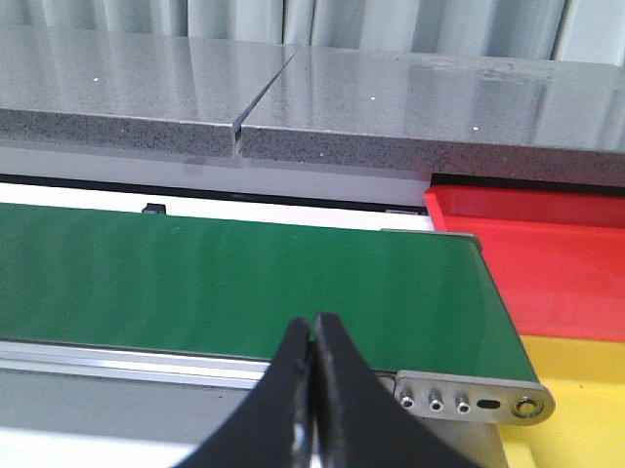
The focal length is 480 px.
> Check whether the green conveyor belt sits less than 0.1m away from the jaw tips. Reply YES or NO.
NO
